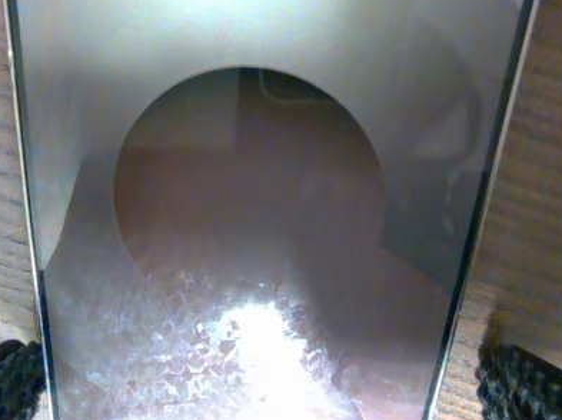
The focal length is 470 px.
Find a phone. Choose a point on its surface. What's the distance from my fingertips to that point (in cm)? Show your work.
Where the fingertips would meet: pixel (257, 370), depth ≈ 9.5 cm
Phone: pixel (263, 90), depth ≈ 7.9 cm
Forward = object depth - fingertip depth = 7.9 - 9.5 = -1.6 cm
Right of the fingertips ≈ 0.1 cm
Down from the fingertips ≈ -5.3 cm
Distance = √(forward² + right² + down²) = √((-1.6)² + 0.1² + (-5.3)²) = 5.5 cm
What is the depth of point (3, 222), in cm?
9.1
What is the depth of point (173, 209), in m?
0.087
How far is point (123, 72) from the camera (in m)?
0.080
